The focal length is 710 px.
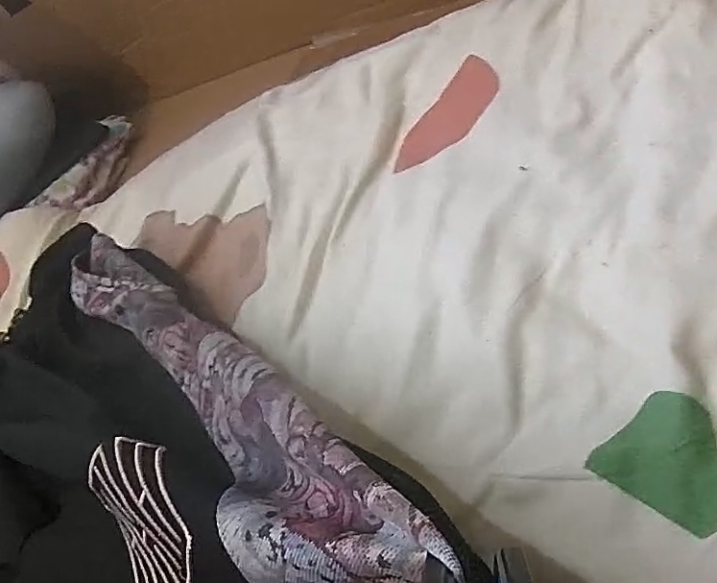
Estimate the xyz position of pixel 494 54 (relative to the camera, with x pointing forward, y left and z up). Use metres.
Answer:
(0.385, -0.072, 0.136)

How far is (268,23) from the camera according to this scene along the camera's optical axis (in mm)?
618

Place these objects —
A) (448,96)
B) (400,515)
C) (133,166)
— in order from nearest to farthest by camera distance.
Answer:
(400,515) < (448,96) < (133,166)

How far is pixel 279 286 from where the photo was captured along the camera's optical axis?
0.407 metres

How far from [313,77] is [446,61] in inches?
5.73

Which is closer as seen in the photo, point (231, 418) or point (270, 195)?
point (231, 418)

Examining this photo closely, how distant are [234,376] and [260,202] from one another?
0.258 metres

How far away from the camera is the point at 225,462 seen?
0.221 m

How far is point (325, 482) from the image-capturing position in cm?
18.3

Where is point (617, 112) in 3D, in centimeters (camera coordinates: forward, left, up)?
(30.1, -11.4, 8.4)

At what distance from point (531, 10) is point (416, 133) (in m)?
0.099

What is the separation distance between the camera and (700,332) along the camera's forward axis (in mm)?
225

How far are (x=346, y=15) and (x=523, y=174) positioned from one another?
12.22 inches

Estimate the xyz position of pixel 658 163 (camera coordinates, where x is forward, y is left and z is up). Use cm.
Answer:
(27.2, -12.1, 5.6)

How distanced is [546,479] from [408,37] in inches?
13.06

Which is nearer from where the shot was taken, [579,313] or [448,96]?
[579,313]

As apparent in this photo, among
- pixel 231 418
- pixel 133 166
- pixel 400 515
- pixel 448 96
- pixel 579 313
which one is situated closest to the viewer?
pixel 400 515

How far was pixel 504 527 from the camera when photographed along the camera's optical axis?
0.783 feet

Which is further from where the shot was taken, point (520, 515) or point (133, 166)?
point (133, 166)

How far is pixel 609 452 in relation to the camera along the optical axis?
22.7 centimetres

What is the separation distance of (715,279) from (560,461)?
0.087 meters

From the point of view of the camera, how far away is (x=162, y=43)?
71.5 centimetres

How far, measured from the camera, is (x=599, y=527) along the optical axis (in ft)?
0.703
